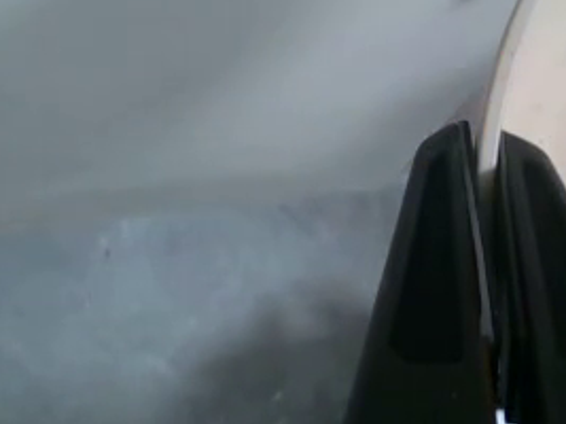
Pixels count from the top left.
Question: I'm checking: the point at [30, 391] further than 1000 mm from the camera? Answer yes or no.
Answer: no

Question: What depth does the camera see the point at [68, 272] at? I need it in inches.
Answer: The depth is 29.9 in.

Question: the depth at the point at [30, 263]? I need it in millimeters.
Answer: Somewhere near 758 mm.

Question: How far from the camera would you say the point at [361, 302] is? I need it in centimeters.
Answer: 79.2 cm or so.

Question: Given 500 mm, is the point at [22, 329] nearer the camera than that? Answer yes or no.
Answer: no

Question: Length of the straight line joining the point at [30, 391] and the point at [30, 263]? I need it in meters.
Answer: That's roughly 0.123 m.

